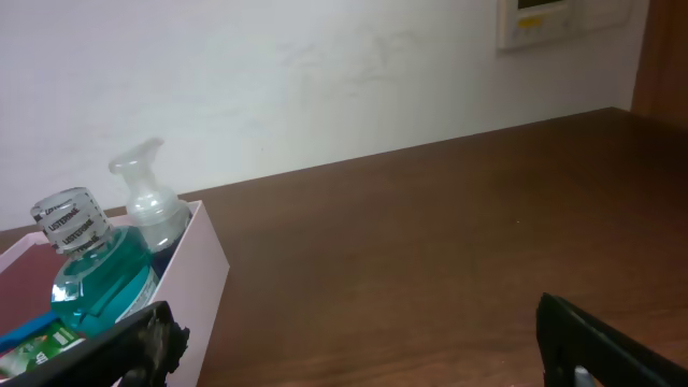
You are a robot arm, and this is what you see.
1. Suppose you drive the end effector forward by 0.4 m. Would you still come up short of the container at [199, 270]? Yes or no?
No.
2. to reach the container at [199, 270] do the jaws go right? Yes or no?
No.
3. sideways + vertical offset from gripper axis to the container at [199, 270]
0.138 m to the left; 0.136 m down.
